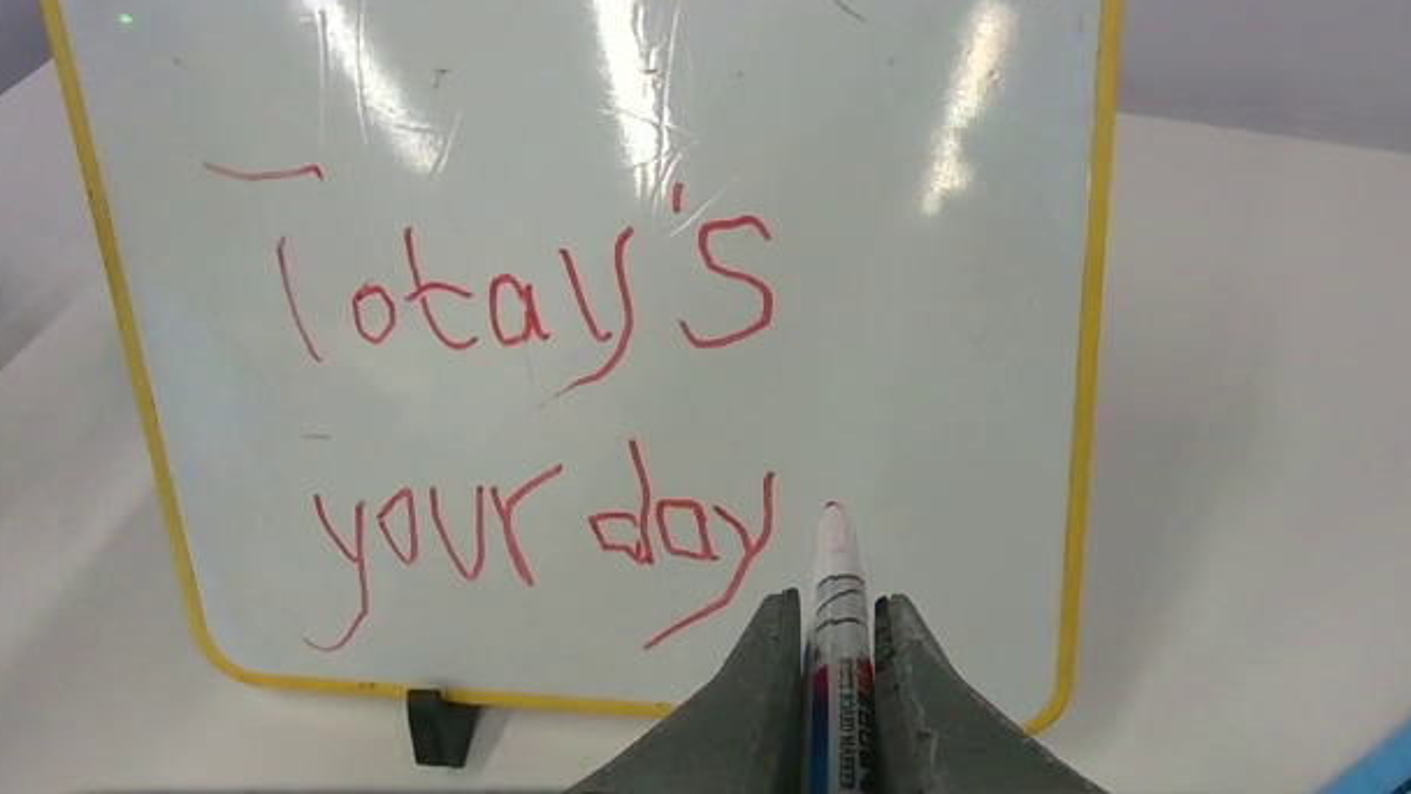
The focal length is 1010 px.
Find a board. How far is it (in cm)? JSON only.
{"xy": [599, 228], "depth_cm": 33.1}
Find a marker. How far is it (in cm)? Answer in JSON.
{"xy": [831, 788], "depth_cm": 10.4}
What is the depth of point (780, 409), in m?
0.344
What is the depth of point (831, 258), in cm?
32.6
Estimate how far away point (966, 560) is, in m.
0.354
